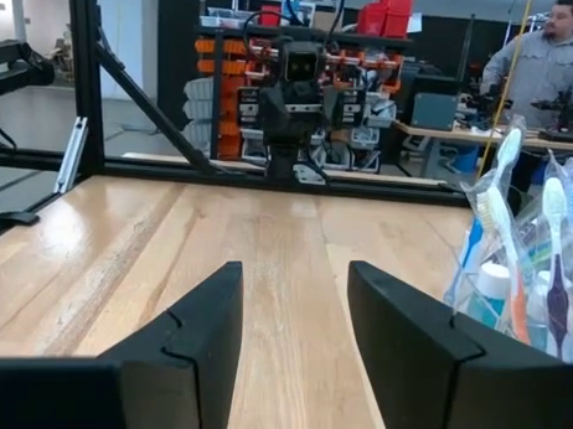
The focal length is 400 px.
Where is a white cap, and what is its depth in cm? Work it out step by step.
Pixel: (493, 284)
Edge pixels: (493, 263), (493, 298)
Apparent size = 298 - 263 = 35 px
Actual size ≈ 2.7 cm
Depth = focal length * actual size / apparent size = 400 * 2.7 / 35 = 30.9 cm
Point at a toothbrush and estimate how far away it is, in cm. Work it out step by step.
Pixel: (495, 217)
Edge pixels: (487, 190), (527, 326)
Apparent size = sqrt((527 - 487)^2 + (326 - 190)^2) = 142 px
Actual size ≈ 9.5 cm
Depth = focal length * actual size / apparent size = 400 * 9.5 / 142 = 26.8 cm
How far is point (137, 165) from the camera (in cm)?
78.4
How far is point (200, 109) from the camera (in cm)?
287.2
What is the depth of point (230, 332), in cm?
8.1
